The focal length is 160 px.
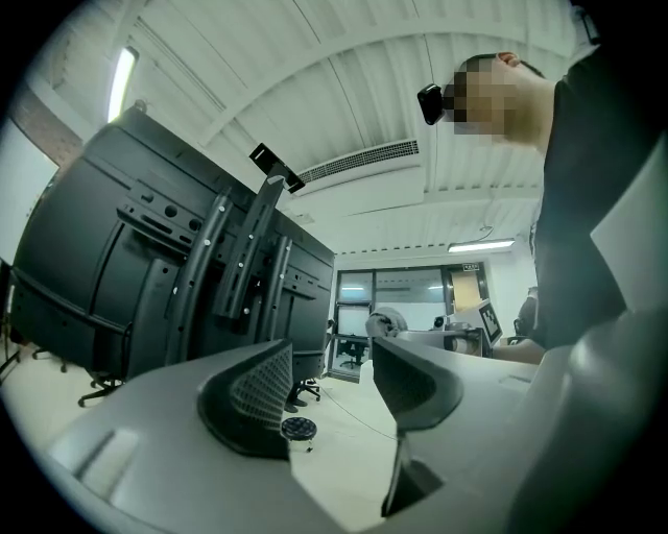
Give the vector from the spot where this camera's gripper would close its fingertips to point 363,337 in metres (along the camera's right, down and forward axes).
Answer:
(0.709, 1.664, 3.332)

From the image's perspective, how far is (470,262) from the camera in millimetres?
2879

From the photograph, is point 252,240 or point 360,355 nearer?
point 252,240

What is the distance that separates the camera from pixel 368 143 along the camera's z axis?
1363 mm

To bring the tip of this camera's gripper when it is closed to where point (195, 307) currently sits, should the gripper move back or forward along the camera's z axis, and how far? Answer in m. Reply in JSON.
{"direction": "forward", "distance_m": 0.150}

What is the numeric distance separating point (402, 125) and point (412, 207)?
39.96 inches

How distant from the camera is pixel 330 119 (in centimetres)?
116.8

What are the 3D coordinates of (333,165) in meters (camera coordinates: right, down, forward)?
(0.006, -0.982, 1.421)

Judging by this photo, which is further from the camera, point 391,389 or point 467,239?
point 467,239

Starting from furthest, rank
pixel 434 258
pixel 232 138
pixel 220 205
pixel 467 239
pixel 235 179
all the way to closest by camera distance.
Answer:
pixel 434 258
pixel 467 239
pixel 232 138
pixel 235 179
pixel 220 205

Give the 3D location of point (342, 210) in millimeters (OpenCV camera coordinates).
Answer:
(131, -707, 2006)

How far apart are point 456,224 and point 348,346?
142.30 inches

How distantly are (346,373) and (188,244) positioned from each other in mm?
3997

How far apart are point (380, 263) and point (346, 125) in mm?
3019

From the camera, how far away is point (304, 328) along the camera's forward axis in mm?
672

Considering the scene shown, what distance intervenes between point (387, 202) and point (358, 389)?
10.916 ft

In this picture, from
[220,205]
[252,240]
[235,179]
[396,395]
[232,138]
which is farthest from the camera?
[232,138]

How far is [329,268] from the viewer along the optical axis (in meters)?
0.914

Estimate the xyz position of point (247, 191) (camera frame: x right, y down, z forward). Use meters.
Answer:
(-0.337, -0.289, 0.551)

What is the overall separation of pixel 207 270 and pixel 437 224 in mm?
3083

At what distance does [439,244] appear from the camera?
9.863ft

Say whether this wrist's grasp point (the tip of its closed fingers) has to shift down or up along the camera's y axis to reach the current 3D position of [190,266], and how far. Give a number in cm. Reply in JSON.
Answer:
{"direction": "up", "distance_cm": 4.8}

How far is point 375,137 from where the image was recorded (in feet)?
4.221

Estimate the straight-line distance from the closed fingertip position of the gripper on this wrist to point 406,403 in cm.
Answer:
6.1

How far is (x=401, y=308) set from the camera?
3.365 meters

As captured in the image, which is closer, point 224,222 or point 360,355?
point 224,222

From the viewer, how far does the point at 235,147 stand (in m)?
1.432
